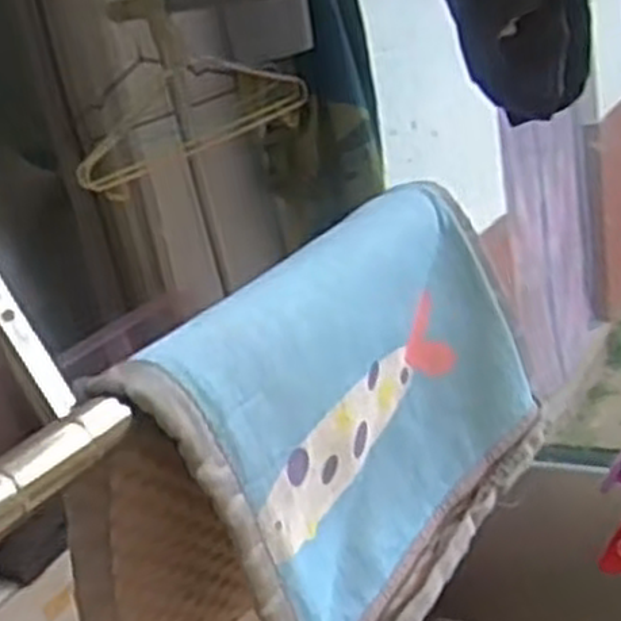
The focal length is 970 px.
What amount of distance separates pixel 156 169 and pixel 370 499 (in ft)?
3.816

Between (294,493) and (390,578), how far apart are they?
138 millimetres

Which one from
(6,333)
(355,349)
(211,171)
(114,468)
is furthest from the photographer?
(211,171)

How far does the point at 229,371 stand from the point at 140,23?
107.0 centimetres

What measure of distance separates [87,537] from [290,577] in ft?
0.352

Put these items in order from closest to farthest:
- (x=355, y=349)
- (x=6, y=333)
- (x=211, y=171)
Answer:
(x=355, y=349) < (x=6, y=333) < (x=211, y=171)

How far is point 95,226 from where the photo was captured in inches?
70.68

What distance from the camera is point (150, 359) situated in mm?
470

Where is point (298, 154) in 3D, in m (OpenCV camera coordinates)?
(-0.016, -0.259, 1.665)

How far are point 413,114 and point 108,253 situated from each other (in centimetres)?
60.1

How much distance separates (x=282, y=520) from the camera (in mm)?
520

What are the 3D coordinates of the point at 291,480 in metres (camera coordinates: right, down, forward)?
(-0.009, 0.093, 0.529)

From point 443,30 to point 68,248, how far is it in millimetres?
768

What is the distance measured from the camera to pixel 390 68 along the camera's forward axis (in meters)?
1.864

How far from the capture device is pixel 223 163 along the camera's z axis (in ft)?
5.540

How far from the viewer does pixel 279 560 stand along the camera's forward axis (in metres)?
0.517

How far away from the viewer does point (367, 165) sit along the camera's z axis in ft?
5.439

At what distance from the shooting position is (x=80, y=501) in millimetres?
491

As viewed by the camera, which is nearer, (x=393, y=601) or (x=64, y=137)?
(x=393, y=601)

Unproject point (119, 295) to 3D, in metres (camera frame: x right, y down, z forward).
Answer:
(-0.334, -0.024, 1.821)

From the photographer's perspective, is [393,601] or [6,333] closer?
[393,601]

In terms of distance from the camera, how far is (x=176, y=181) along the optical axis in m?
1.686

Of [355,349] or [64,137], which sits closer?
[355,349]
